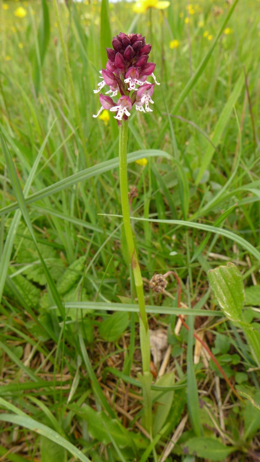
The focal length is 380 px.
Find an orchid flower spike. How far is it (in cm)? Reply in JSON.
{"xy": [127, 76], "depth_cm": 12.2}
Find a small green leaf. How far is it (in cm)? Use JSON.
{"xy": [162, 402], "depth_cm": 18.1}
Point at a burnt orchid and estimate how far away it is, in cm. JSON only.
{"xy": [137, 96], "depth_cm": 13.0}
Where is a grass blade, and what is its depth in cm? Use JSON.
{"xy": [135, 308], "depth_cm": 16.3}
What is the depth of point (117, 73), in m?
0.126
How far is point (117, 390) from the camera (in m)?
0.195
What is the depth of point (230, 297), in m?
0.162
